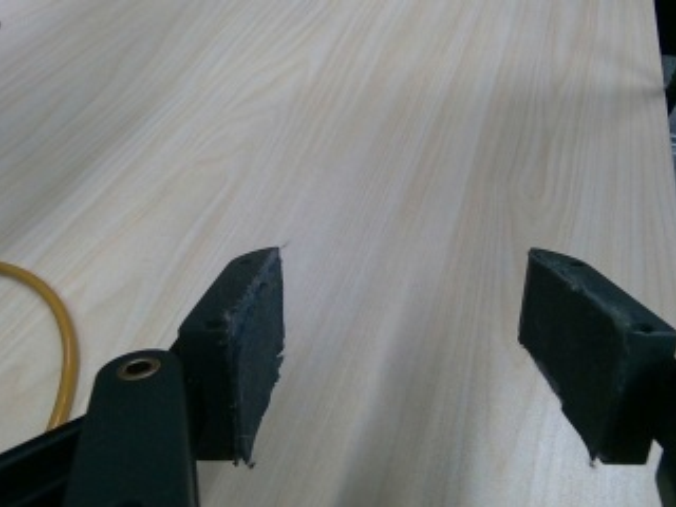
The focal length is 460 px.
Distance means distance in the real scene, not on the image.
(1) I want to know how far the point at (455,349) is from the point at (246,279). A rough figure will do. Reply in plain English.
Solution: Measured point to point, the point at (455,349) and the point at (246,279) are 12 cm apart.
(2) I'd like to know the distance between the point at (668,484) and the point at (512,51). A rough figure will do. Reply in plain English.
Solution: The actual distance between the point at (668,484) and the point at (512,51) is close to 32 cm.
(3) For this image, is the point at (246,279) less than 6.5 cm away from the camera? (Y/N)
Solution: N
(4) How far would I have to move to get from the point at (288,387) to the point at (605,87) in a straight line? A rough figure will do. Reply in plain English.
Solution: Going straight from the point at (288,387) to the point at (605,87) covers 27 cm.
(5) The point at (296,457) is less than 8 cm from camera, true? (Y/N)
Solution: N
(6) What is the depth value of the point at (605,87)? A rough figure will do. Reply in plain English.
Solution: The point at (605,87) lies at roughly 29 cm from the camera.
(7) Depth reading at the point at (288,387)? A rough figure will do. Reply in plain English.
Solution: The distance from the camera to the point at (288,387) comes out to 18 cm.
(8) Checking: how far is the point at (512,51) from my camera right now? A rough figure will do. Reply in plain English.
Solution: The point at (512,51) sits 32 cm from the camera.
